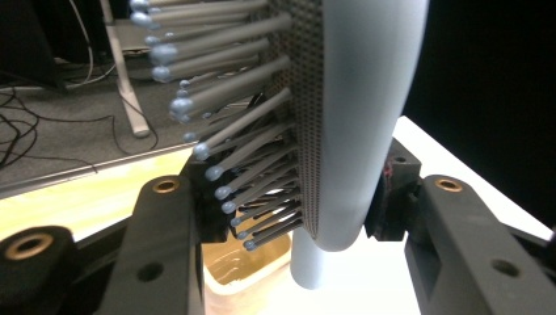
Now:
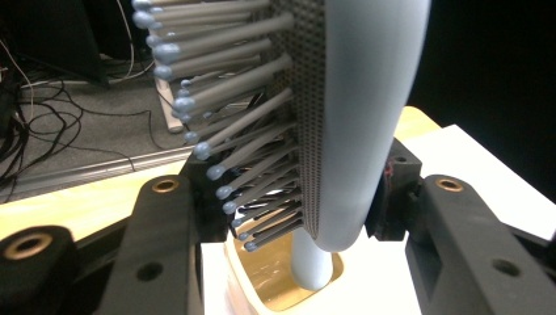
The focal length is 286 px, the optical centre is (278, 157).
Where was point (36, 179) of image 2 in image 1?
out of view
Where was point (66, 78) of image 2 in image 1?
[17, 84]
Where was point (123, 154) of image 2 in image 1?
[86, 161]
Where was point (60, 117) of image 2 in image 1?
[13, 125]
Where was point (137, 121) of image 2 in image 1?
[99, 127]
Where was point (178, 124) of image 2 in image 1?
[145, 127]
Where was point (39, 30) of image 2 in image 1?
out of view
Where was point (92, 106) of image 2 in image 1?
[49, 113]
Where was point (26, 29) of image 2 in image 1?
out of view
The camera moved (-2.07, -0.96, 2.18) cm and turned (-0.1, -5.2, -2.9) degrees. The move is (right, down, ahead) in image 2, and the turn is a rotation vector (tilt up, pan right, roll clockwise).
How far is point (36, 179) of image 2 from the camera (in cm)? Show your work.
Match in image 1: out of view, so can't triangulate
Estimated depth ≈ 109.9 cm
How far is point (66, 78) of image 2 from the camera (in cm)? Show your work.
Match in image 1: (17, 84)
Lens distortion: small
With the camera's turn undone = (17, 84) rotated by (0.1, 5.2, 2.9) degrees = (65, 77)
Disparity in x = 65 - 66 = -1 px, too small to triangulate
Estimated depth ≈ 150.9 cm
